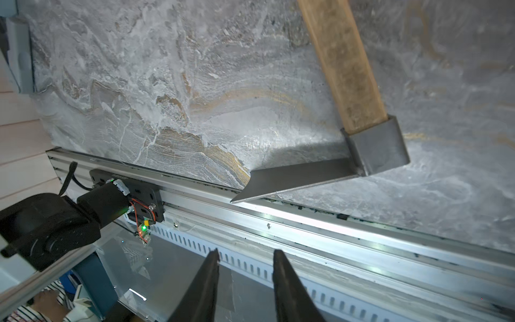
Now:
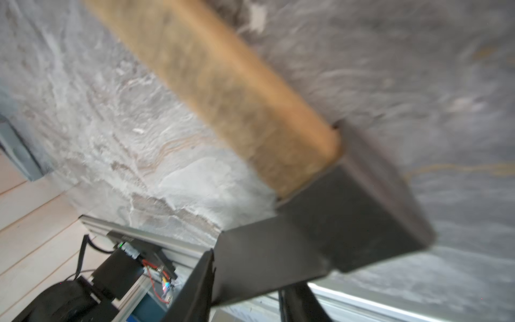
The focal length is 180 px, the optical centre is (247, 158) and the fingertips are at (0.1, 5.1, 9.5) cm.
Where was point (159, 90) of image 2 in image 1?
[252, 53]
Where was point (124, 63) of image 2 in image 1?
[234, 28]
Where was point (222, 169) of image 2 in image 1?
[271, 116]
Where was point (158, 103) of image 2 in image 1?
[245, 62]
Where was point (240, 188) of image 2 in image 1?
[278, 132]
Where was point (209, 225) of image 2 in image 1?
[233, 162]
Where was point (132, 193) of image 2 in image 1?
[164, 127]
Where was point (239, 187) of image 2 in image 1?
[277, 131]
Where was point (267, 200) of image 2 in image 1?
[294, 143]
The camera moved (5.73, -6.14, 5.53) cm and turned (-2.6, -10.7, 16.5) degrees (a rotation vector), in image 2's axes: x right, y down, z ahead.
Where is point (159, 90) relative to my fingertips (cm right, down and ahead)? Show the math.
Match in image 1: (252, 53)
Lens distortion: small
With the camera's turn undone = (252, 53) rotated by (2.6, 10.7, -16.5) degrees = (254, 39)
Shift in x = 254 - 159 = 95 px
Pixels from centre = 254 - 247 = 7 px
Depth = (focal length * move right - pixels from centre * move ahead) / shift = (180 * 5.73 - 7 * 5.53) / 95 = (1031.4 - 38.71) / 95 = 992.69 / 95 = 10.4 cm
Right of the camera: about -5.1 cm
Down from the camera: about -3.7 cm
Offset = (right, down, depth) - fingertips = (-5.1, -3.7, 10.4) - (0.1, 5.1, 9.5) = (-5.2, -8.8, 0.9) cm
Is that point where the fingertips would close? no
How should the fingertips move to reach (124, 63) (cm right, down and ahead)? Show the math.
Match in image 1: (234, 28)
Lens distortion: small
With the camera's turn undone = (234, 28) rotated by (2.6, 10.7, -16.5) degrees = (229, 22)
Shift in x = 229 - 124 = 105 px
Pixels from centre = 229 - 247 = -18 px
Depth = (focal length * move right - pixels from centre * move ahead) / shift = (180 * 5.73 - (-18) * 5.53) / 105 = (1031.4 - (-99.54)) / 105 = 1130.94 / 105 = 10.8 cm
Right of the camera: about -7.3 cm
Down from the camera: about -5.3 cm
Offset = (right, down, depth) - fingertips = (-7.3, -5.3, 10.8) - (0.1, 5.1, 9.5) = (-7.4, -10.4, 1.3) cm
Is that point where the fingertips would close? no
